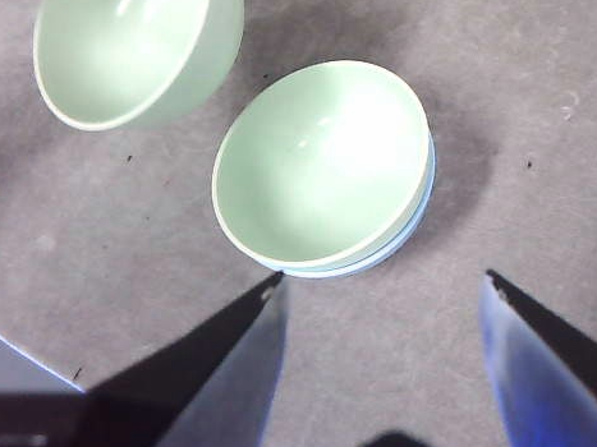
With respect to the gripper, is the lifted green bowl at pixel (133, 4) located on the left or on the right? I'd say left.
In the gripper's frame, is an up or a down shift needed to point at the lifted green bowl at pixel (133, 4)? The gripper should go up.
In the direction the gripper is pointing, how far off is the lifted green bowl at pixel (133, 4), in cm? 28.1 centimetres.
